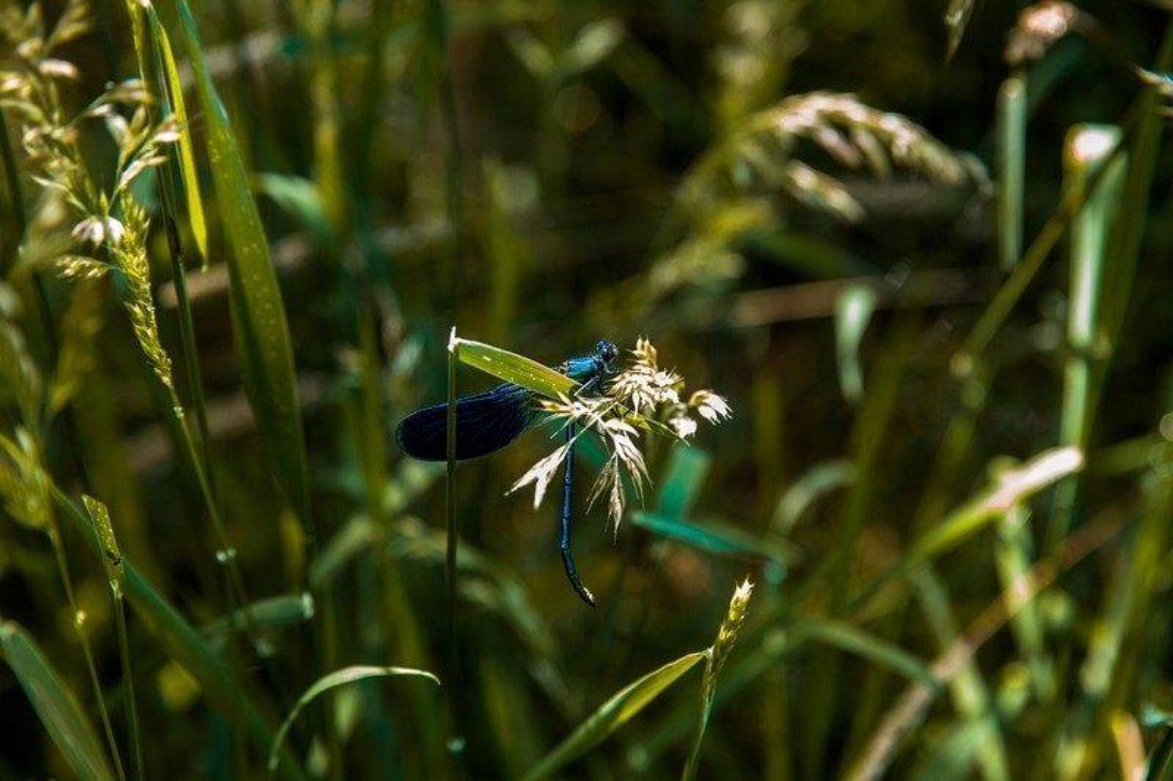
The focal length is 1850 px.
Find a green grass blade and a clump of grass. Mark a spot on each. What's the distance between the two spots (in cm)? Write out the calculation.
Green grass blade: at (1010, 169), depth ≈ 43.1 cm
Clump of grass: at (620, 425), depth ≈ 28.6 cm
Offset across the image ≈ 11.0 cm
Depth offset = 43.1 - 28.6 = 14.5 cm
Distance = sqrt(offset across the image^2 + depth offset^2) = sqrt(11.0^2 + 14.5^2) = 18.2 cm
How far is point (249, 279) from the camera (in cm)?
33.8
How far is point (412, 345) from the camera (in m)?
0.465
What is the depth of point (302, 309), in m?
0.512
